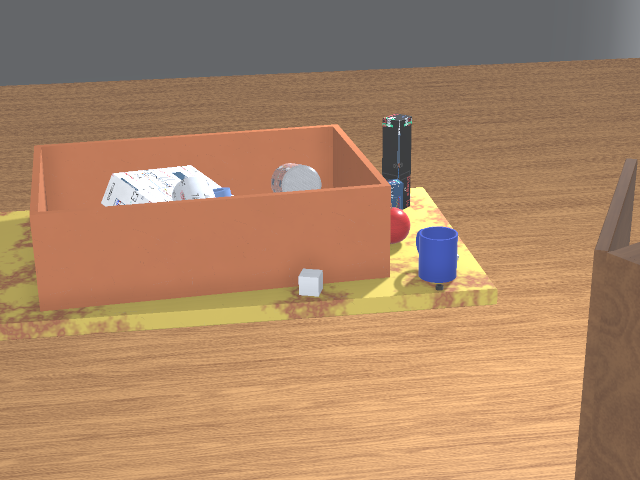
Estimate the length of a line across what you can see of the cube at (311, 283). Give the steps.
Physical size ≈ 4.4 cm
Edges: (311, 269), (311, 295)
Apparent size = 295 - 269 = 26 px
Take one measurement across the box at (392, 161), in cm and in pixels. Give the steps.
Physical size ≈ 5.8 cm
Edges: (382, 161), (410, 161)
Apparent size = 410 - 382 = 28 px
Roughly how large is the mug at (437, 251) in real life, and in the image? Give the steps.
Physical size ≈ 10.4 cm
Edges: (437, 226), (437, 282)
Apparent size = 282 - 226 = 56 px
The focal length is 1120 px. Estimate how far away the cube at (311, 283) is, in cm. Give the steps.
Distance = focal length × physical size / apparent size = 1120 × 4.4 / 26 = 189.5 cm
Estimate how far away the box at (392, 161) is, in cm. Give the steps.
Distance = focal length × physical size / apparent size = 1120 × 5.8 / 28 = 232.0 cm
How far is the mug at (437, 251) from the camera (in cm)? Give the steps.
Distance = focal length × physical size / apparent size = 1120 × 10.4 / 56 = 208.0 cm
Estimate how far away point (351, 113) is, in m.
5.82
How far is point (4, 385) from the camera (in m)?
3.14
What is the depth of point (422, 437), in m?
2.86
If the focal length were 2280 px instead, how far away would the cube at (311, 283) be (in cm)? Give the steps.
Distance = focal length × physical size / apparent size = 2280 × 4.4 / 26 = 385.8 cm
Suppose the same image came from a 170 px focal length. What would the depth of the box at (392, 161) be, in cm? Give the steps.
Distance = focal length × physical size / apparent size = 170 × 5.8 / 28 = 35.2 cm
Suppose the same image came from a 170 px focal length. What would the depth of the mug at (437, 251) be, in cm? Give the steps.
Distance = focal length × physical size / apparent size = 170 × 10.4 / 56 = 31.6 cm
